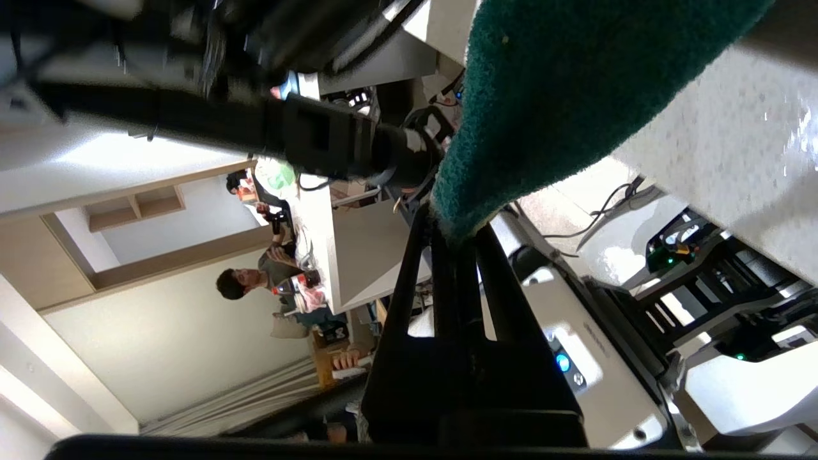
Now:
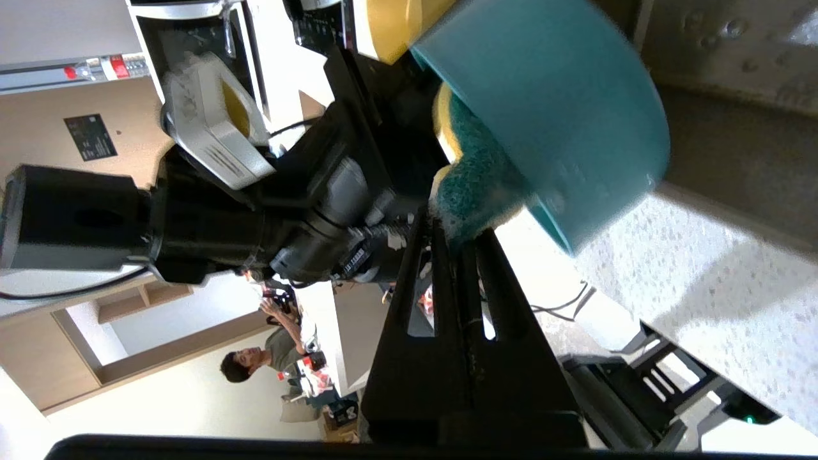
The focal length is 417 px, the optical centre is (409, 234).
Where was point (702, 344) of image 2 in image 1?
[799, 247]
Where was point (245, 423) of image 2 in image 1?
[235, 337]
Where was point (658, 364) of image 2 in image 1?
[662, 298]
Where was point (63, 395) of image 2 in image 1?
[58, 298]
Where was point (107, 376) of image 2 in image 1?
[101, 283]
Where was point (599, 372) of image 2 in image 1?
[613, 297]
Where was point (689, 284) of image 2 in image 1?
[799, 176]
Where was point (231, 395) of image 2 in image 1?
[224, 308]
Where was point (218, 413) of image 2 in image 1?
[211, 325]
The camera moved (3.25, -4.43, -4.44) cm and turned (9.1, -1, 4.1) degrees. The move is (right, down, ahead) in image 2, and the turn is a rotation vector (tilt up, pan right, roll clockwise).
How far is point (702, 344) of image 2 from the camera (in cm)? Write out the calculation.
Match in image 1: (799, 247)
Lens distortion: small
With the camera's turn undone = (799, 247) rotated by (-9.1, 1, -4.1) degrees = (820, 286)
Shift in x = 820 - 702 = 118 px
Pixels from centre = 820 - 409 = 411 px
Depth = (focal length × move right - pixels from centre × move ahead) / shift = (417 × 3.25 - 411 × (-4.44)) / 118 = (1355.25 - (-1824.84)) / 118 = 3180.09 / 118 = 26.9 cm
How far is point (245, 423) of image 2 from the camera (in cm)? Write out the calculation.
Match in image 1: (235, 337)
Lens distortion: small
With the camera's turn undone = (235, 337) rotated by (-9.1, 1, -4.1) degrees = (245, 423)
Shift in x = 245 - 245 = 0 px, too small to triangulate
Depth by eye ≈ 415.8 cm
